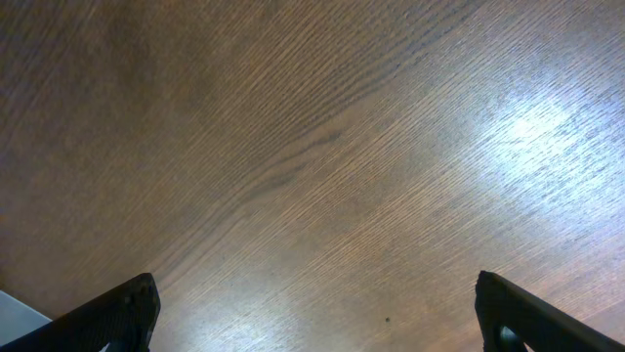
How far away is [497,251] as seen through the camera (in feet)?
0.865

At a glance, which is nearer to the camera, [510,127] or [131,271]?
[510,127]

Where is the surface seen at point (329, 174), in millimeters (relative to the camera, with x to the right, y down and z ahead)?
(15, 0, 240)

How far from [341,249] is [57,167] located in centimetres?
23.8

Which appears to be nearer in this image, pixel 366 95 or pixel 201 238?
pixel 366 95

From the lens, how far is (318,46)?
0.204 m

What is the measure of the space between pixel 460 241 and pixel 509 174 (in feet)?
0.214

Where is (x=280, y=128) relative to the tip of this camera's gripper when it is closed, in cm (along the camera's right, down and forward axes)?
(-2.1, -6.8, 13.3)

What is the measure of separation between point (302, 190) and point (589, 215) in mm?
226

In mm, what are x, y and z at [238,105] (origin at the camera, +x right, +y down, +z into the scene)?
(-50, -49, 222)

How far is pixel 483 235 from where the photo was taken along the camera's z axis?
0.844 feet

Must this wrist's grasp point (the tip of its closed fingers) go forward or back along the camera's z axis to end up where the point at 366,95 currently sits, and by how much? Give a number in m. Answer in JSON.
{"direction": "forward", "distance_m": 0.121}

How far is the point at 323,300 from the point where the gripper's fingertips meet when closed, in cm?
21.5

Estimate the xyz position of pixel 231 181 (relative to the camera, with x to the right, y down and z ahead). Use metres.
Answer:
(-0.060, 0.005, 0.246)

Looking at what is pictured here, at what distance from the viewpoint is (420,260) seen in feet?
0.886

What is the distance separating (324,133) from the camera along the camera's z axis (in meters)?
0.228

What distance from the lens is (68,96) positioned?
225 millimetres

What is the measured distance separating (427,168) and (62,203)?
0.974 feet

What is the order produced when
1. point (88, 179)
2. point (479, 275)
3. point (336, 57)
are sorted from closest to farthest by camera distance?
point (336, 57) → point (88, 179) → point (479, 275)

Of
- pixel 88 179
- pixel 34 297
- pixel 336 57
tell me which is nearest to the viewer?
pixel 336 57

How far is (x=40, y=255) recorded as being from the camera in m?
0.286

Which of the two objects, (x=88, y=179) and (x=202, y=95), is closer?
(x=202, y=95)

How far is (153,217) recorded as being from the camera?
0.865 ft

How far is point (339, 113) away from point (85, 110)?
7.25 inches

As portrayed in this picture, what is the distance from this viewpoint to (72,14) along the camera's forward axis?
20.3cm

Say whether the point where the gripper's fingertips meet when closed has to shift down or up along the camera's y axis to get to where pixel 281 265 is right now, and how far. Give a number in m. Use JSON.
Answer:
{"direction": "down", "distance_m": 0.045}

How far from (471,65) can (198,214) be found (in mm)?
229
